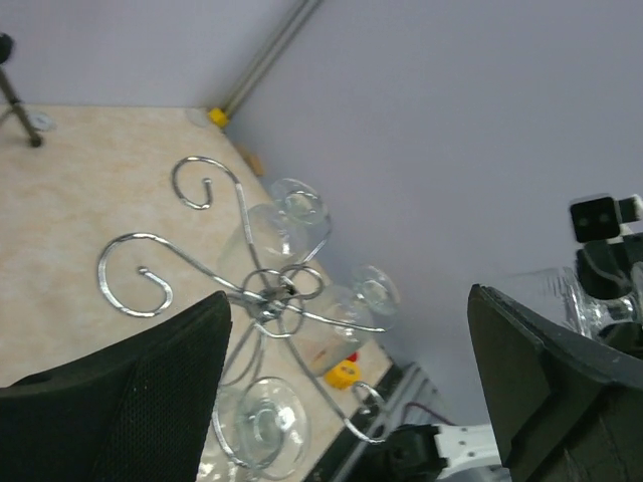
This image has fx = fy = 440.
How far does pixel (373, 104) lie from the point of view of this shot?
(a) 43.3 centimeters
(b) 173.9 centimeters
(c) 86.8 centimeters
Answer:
(c) 86.8 centimeters
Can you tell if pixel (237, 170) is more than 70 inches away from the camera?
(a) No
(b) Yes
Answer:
(a) No
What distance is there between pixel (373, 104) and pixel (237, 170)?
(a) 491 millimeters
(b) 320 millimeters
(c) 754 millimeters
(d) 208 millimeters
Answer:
(b) 320 millimeters
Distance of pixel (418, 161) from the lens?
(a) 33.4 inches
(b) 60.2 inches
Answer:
(a) 33.4 inches
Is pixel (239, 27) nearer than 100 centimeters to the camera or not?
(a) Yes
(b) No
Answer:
(a) Yes
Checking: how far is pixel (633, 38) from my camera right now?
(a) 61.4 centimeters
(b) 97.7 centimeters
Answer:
(a) 61.4 centimeters
